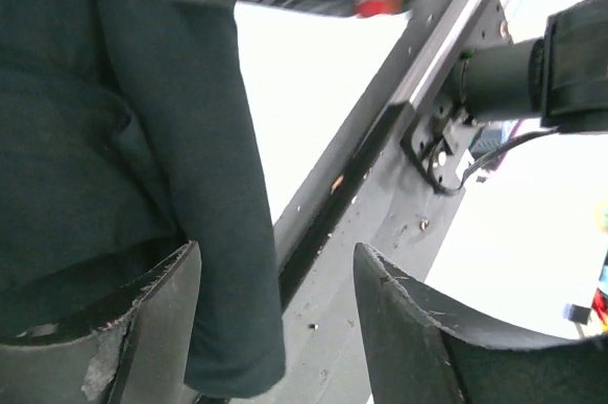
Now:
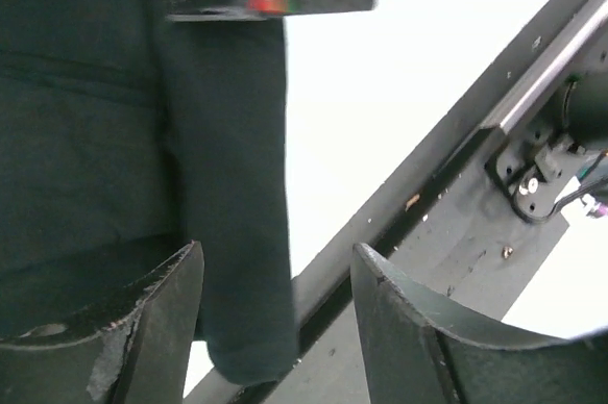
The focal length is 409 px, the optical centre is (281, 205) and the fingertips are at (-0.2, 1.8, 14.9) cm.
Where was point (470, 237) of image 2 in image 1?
[393, 214]
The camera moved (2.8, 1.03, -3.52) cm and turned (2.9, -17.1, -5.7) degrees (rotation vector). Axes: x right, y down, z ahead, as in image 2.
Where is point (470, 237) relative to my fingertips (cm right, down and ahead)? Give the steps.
Same point in image 1: (393, 214)
Lens distortion: small
Without the rotation = (393, 214) rotated by (-2.9, 17.1, 5.7) degrees = (538, 257)
Disparity in x = 538 - 470 = 68 px
Pixels from centre = 538 - 281 = 257 px
Depth = (focal length × move right - pixels from centre × move ahead) / disparity = (409 × 2.8 - 257 × (-3.52)) / 68 = (1145.2 - (-904.64)) / 68 = 2049.84 / 68 = 30.1 cm
Right of the camera ≈ 14.1 cm
Down from the camera ≈ 2.4 cm
From the fingertips = (right, down, depth) - fingertips = (14.1, 2.4, 30.1) - (-0.2, 1.8, 14.9) = (14.3, 0.6, 15.2) cm
Between the fingers? no
